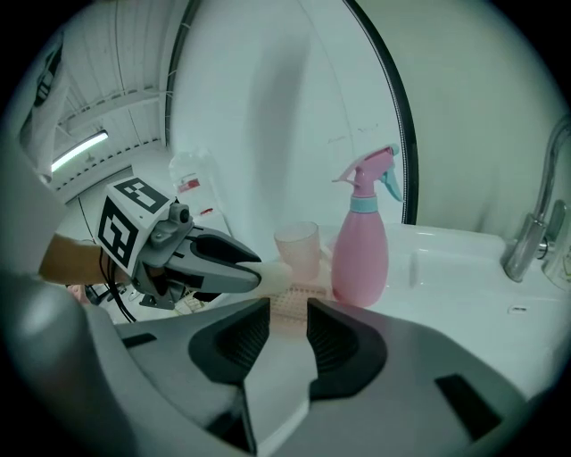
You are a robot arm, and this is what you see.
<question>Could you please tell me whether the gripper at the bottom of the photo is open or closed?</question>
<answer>It is partly open.</answer>
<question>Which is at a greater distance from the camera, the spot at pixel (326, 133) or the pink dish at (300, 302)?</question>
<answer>spot at pixel (326, 133)</answer>
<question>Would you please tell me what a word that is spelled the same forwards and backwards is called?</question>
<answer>A word that is spelled the same forwards and backwards is called a palindrome.</answer>
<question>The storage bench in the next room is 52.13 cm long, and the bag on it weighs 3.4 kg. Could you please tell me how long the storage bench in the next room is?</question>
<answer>The storage bench in the next room is 52.13 cm long.</answer>
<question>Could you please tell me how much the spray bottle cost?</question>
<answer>I'm sorry, but I can't tell the price of the spray bottle from a photo.</answer>
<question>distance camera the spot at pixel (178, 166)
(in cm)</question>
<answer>78.1</answer>
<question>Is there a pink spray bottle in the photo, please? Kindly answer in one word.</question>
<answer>Yes</answer>
